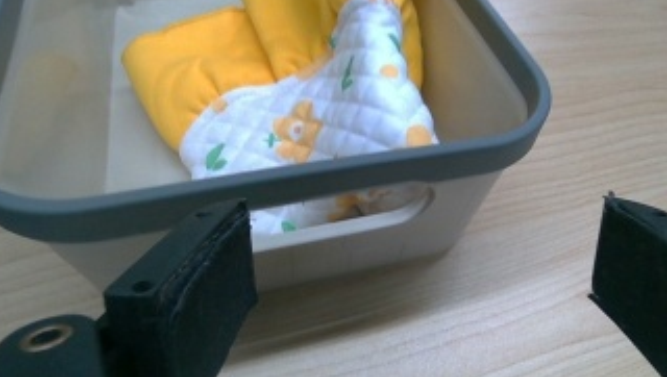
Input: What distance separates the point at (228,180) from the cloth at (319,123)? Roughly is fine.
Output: Roughly 82 millimetres.
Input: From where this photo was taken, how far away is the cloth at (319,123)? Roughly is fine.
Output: The depth is 203 millimetres.
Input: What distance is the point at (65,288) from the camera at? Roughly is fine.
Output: It's roughly 206 millimetres from the lens.
